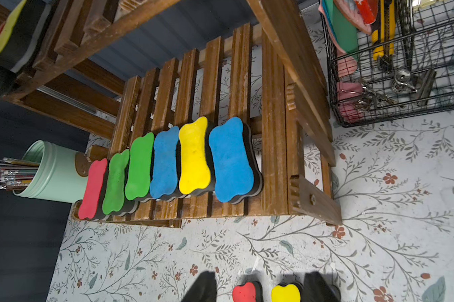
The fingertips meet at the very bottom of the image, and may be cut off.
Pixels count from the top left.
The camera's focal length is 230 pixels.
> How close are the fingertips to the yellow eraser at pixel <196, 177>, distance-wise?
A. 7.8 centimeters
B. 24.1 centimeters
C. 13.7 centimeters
C
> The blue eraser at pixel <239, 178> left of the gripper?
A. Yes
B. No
A
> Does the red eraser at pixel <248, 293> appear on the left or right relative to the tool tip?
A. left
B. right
A
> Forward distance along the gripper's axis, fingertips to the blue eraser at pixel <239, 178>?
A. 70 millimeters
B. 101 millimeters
B
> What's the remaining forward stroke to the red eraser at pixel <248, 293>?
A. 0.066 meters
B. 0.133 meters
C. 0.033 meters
B
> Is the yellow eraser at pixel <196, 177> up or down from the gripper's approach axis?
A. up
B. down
B
